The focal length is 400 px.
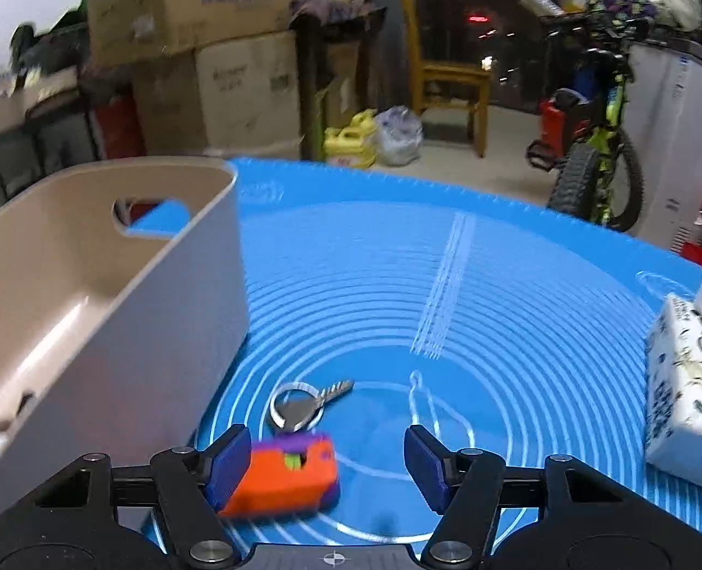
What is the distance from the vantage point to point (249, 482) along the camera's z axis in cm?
17.4

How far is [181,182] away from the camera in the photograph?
249 mm

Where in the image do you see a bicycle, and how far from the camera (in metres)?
[597, 138], 0.767 metres

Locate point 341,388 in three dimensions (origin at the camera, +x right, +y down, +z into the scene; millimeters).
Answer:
(-6, 62, 239)

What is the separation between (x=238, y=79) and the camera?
87.7cm

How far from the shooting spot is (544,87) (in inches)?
99.96

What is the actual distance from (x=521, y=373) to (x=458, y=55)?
3.02m

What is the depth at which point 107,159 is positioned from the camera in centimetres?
90.3

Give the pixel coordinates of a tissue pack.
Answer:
(701, 394)

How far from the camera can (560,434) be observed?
21.4 cm

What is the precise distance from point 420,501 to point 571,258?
0.974ft

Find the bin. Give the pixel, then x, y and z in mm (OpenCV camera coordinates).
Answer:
(81, 296), at (-240, 2, 306)

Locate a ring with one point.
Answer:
[301,405]

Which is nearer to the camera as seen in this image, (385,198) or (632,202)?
(385,198)

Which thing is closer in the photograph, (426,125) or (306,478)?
(306,478)

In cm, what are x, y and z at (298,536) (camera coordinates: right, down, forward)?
(-2.5, 12.2, 17.0)

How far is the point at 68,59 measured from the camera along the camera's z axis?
0.78 metres

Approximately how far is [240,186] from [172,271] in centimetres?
35.0

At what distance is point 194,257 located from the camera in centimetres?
17.8

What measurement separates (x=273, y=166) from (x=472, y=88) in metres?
1.81

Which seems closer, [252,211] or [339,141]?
[252,211]
